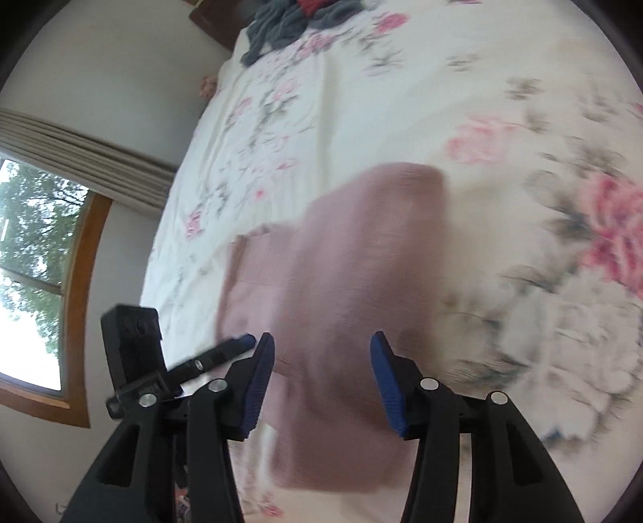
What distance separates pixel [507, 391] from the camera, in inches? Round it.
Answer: It's roughly 5 in from the lens.
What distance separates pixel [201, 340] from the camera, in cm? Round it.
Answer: I'd estimate 43 cm.
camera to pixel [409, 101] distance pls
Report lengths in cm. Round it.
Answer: Pixel [409, 101] sits about 25 cm away.
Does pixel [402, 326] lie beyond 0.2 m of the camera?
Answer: No
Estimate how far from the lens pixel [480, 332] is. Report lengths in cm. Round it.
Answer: Depth: 15 cm.
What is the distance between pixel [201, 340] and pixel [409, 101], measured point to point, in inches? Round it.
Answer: approx 21 in
